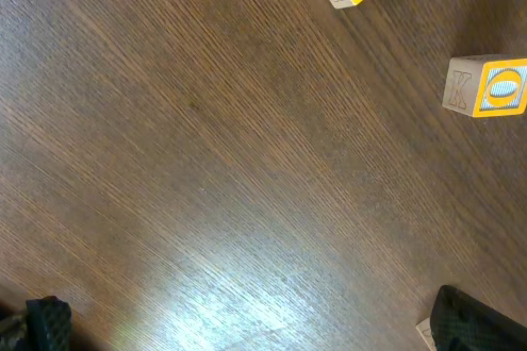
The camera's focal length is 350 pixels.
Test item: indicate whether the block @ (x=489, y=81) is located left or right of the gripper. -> I'm going with right.
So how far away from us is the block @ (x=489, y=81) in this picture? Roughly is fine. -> Maybe 187 mm.
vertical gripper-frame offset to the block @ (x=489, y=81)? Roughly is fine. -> Approximately 44 mm up.
